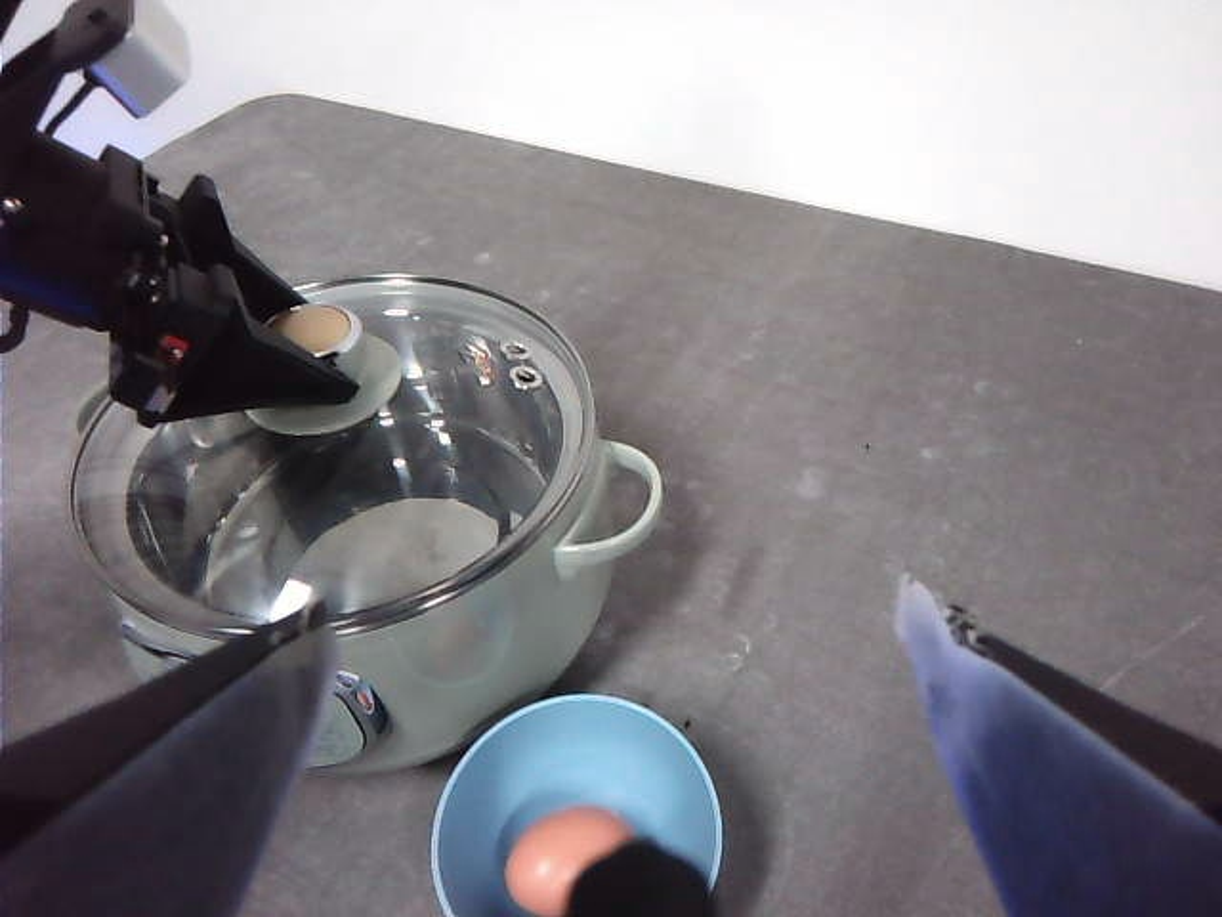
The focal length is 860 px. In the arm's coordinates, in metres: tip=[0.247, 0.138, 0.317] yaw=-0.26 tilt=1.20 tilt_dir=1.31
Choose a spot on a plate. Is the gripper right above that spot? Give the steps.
Plate: pixel (478, 803)
Spot straight below the gripper: below the picture
Offset right in the picture ≈ -0.061 m
Offset up in the picture ≈ 0.099 m
Picture right, in the arm's axes = (cos(yaw), sin(yaw)) = (cos(-0.26), sin(-0.26)) = (0.966, -0.257)
Picture up, in the arm's axes = (-sin(yaw), cos(yaw)) = (0.257, 0.966)
Move = offset right * picture right + offset up * picture up = -0.061 * (0.966, -0.257) + 0.099 * (0.257, 0.966) = (-0.033, 0.111) m
Goal = tip + move = (0.247, 0.138) + (-0.033, 0.111) = (0.214, 0.249) m
Length of the move = sqrt((-0.033)^2 + 0.111^2) = 0.116 m
Lined up (within 0.02 m)? 0.116 >= 0.02, so no
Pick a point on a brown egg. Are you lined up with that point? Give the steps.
Brown egg: pixel (568, 851)
Spot straight below the gripper: below the picture
Offset right in the picture ≈ -0.020 m
Offset up in the picture ≈ 0.078 m
Picture right, in the arm's axes = (cos(yaw), sin(yaw)) = (cos(-0.26), sin(-0.26)) = (0.966, -0.257)
Picture up, in the arm's axes = (-sin(yaw), cos(yaw)) = (0.257, 0.966)
Move = offset right * picture right + offset up * picture up = -0.020 * (0.966, -0.257) + 0.078 * (0.257, 0.966) = (0.001, 0.080) m
Goal = tip + move = (0.247, 0.138) + (0.001, 0.080) = (0.248, 0.218) m
Length of the move = sqrt(0.001^2 + 0.080^2) = 0.080 m
Lined up (within 0.02 m)? 0.080 >= 0.02, so no
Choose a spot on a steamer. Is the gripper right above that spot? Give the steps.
Steamer: pixel (478, 650)
Spot straight below the gripper: below the picture
Offset right in the picture ≈ -0.062 m
Offset up in the picture ≈ 0.139 m
Picture right, in the arm's axes = (cos(yaw), sin(yaw)) = (cos(-0.26), sin(-0.26)) = (0.966, -0.257)
Picture up, in the arm's axes = (-sin(yaw), cos(yaw)) = (0.257, 0.966)
Move = offset right * picture right + offset up * picture up = -0.062 * (0.966, -0.257) + 0.139 * (0.257, 0.966) = (-0.024, 0.150) m
Goal = tip + move = (0.247, 0.138) + (-0.024, 0.150) = (0.223, 0.288) m
Length of the move = sqrt((-0.024)^2 + 0.150^2) = 0.152 m
Lined up (within 0.02 m)? 0.152 >= 0.02, so no
